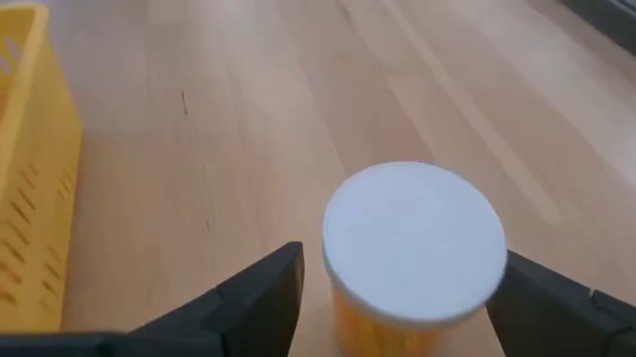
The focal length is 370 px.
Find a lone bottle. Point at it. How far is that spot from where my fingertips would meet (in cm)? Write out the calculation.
Where the fingertips would meet: pixel (395, 264), depth ≈ 10.9 cm
Lone bottle: pixel (412, 251), depth ≈ 8.1 cm
Ahead = object depth − fingertip depth = 8.1 − 10.9 = -2.8 cm
Right of the fingertips ≈ 0.1 cm
Down from the fingertips ≈ -0.7 cm
Total distance = √(ahead² + right² + down²) = √((-2.8)² + 0.1² + (-0.7)²) = 2.9 cm
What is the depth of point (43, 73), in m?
0.138
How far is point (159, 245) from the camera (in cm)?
15.4
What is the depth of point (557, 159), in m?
0.197
